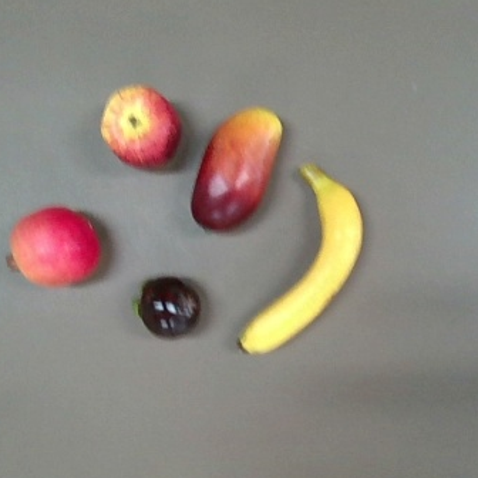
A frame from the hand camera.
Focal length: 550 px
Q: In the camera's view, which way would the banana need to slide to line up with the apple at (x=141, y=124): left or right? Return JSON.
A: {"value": "left"}
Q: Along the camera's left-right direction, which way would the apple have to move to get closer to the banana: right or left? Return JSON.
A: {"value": "right"}
